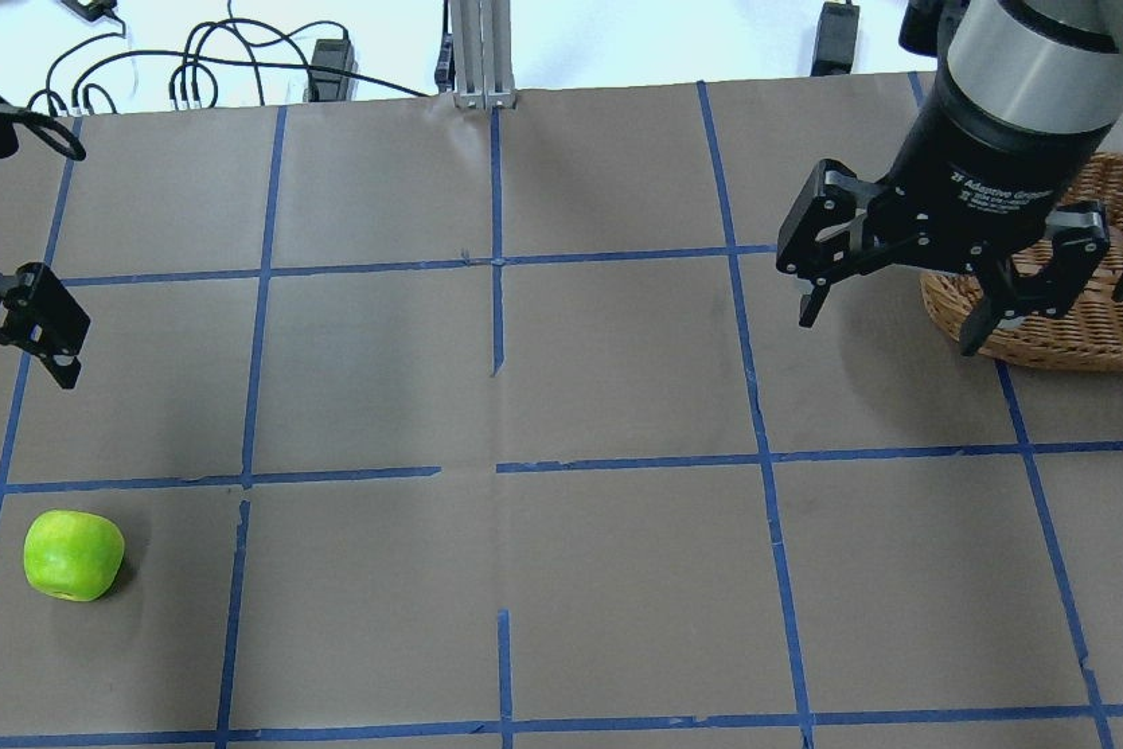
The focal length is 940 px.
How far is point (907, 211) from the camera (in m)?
0.46
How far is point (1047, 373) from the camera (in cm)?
89.0
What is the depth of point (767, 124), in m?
1.04
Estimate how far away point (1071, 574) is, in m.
0.81
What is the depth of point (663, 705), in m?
0.79
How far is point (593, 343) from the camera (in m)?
0.94
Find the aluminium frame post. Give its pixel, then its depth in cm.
(482, 30), 97.1 cm
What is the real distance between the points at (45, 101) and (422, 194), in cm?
53.1
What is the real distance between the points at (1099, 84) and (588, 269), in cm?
63.2
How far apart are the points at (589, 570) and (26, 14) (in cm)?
112.1
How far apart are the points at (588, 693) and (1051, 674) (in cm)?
38.3
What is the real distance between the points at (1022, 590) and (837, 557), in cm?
15.6
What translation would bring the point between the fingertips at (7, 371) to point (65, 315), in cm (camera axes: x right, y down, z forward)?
6.4, -2.9, -5.4
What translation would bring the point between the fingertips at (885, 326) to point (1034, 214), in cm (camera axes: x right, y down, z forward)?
1.1, -2.8, -12.9
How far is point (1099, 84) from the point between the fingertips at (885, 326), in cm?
20.2
